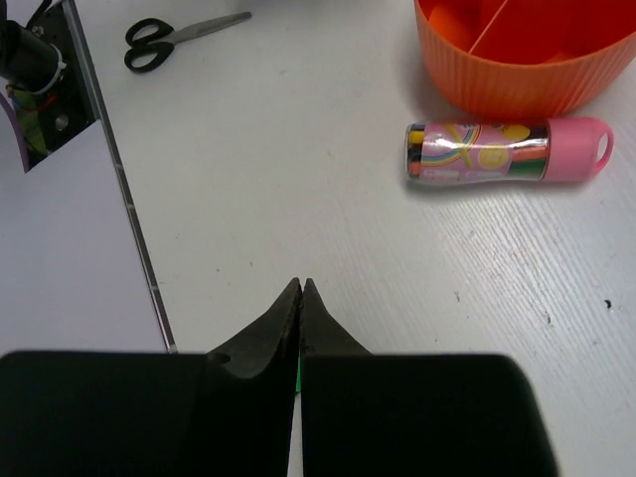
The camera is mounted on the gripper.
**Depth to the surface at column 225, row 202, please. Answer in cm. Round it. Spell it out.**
thirty-seven centimetres

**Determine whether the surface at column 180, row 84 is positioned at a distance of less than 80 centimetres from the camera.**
yes

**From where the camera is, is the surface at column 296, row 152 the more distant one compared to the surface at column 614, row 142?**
yes

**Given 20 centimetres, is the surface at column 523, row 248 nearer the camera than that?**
no

